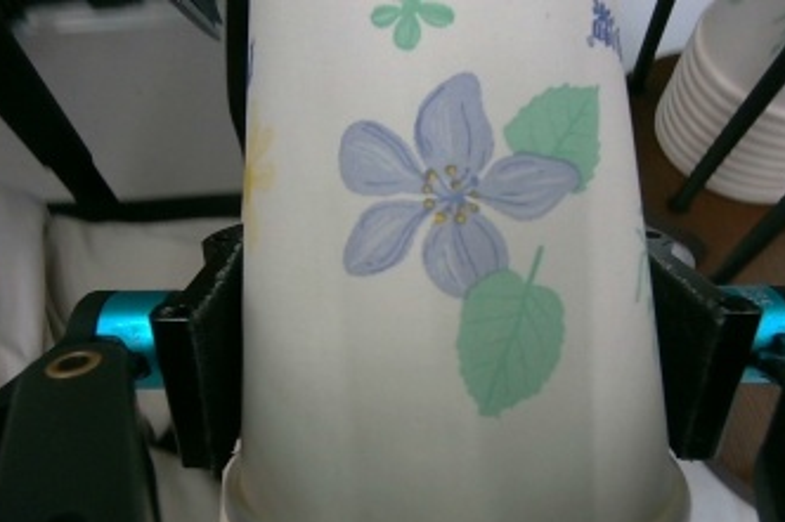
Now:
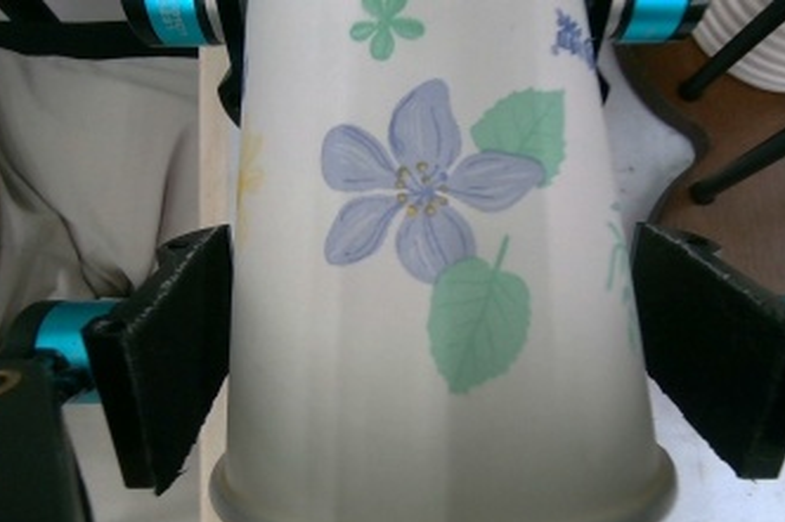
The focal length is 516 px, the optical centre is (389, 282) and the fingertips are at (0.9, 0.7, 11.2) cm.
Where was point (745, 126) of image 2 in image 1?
[735, 232]
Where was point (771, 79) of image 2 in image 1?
[747, 191]
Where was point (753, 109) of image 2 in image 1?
[738, 218]
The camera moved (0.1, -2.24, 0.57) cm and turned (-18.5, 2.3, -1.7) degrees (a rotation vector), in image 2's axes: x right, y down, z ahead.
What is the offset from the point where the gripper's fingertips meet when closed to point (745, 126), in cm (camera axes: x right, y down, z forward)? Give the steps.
In image 1: (735, 232)
Lens distortion: small
Without the rotation = (735, 232) rotated by (18.5, -2.3, 1.7) degrees = (737, 67)
Parallax in y = 67 − 126 = -59 px
Pixels from centre = 67 − 282 = -215 px
Depth = (focal length × move down − pixels from centre × move ahead) ÷ parallax = (516 × (-2.24) − (-215) × 0.57) ÷ (-59) = (-1155.84 − (-122.55)) ÷ (-59) = -1033.29 ÷ (-59) = 17.5 cm
Right of the camera ≈ 12.2 cm
Down from the camera ≈ -5.4 cm
Offset = (right, down, depth) − fingertips = (12.2, -5.4, 17.5) − (0.9, 0.7, 11.2) = (11.3, -6.1, 6.3) cm
If I closed now, would that point be between the fingertips? no
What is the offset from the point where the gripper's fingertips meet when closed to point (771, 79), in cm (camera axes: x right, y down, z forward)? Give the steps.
In image 1: (747, 191)
Lens distortion: small
Without the rotation = (747, 191) rotated by (18.5, -2.3, 1.7) degrees = (761, 20)
Parallax in y = 20 − 79 = -59 px
Pixels from centre = 20 − 282 = -262 px
Depth = (focal length × move down − pixels from centre × move ahead) ÷ parallax = (516 × (-2.24) − (-262) × 0.57) ÷ (-59) = (-1155.84 − (-149.34)) ÷ (-59) = -1006.5 ÷ (-59) = 17.1 cm
Right of the camera ≈ 12.8 cm
Down from the camera ≈ -6.8 cm
Offset = (right, down, depth) − fingertips = (12.8, -6.8, 17.1) − (0.9, 0.7, 11.2) = (11.9, -7.5, 5.9) cm
If I closed now, would that point be between the fingertips? no
